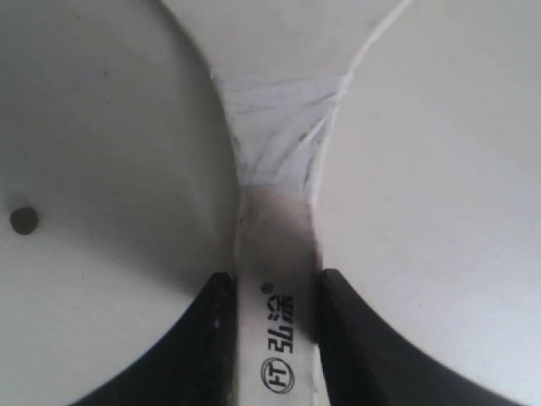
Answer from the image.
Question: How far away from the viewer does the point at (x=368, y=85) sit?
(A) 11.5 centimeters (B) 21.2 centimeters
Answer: A

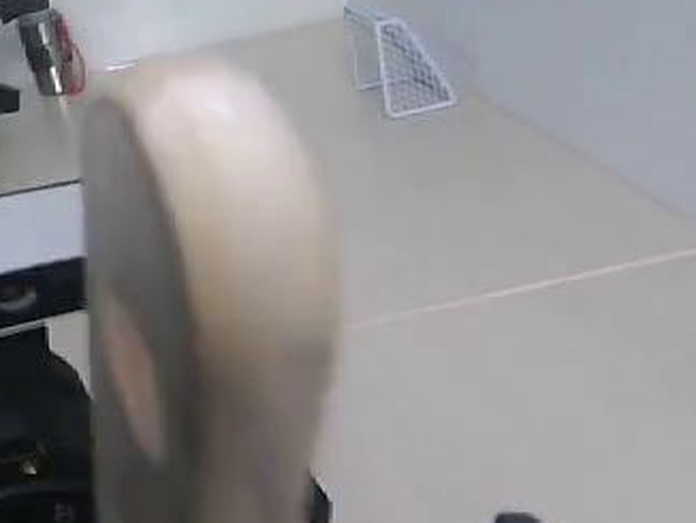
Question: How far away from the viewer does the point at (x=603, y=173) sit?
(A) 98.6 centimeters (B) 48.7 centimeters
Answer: A

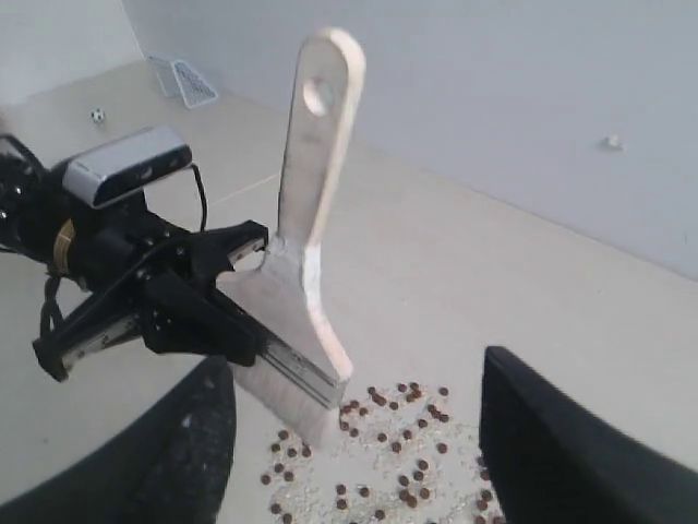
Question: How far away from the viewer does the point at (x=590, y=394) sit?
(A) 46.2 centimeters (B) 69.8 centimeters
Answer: A

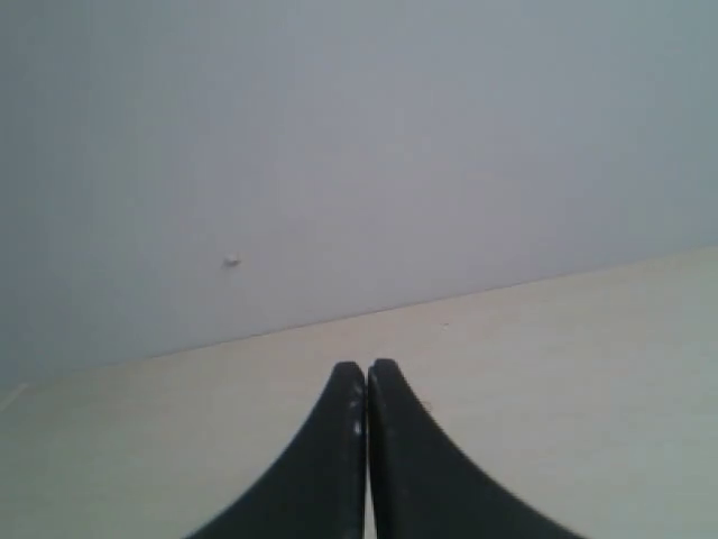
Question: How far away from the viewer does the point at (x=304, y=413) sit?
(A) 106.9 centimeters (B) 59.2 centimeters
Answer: B

